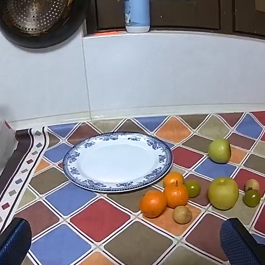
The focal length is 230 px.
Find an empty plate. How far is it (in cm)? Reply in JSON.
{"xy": [117, 160], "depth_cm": 46.5}
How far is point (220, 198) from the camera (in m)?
0.31
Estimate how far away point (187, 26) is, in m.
0.53
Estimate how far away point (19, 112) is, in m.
0.55
